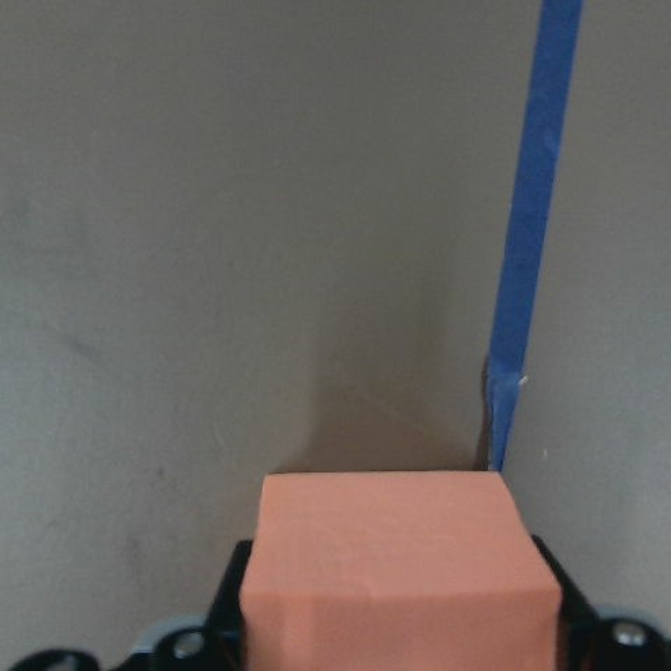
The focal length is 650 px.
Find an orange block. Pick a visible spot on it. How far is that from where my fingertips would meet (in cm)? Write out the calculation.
Where the fingertips would meet: at (386, 571), depth ≈ 16.0 cm
Orange block: at (380, 572), depth ≈ 12.4 cm
Ahead = object depth - fingertip depth = 12.4 - 16.0 = -3.6 cm
Right of the fingertips ≈ -0.4 cm
Down from the fingertips ≈ -1.3 cm
Distance = √(ahead² + right² + down²) = √((-3.6)² + (-0.4)² + (-1.3)²) = 3.8 cm
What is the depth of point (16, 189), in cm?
15.2
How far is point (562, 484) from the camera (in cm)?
17.8
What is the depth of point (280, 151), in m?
0.155
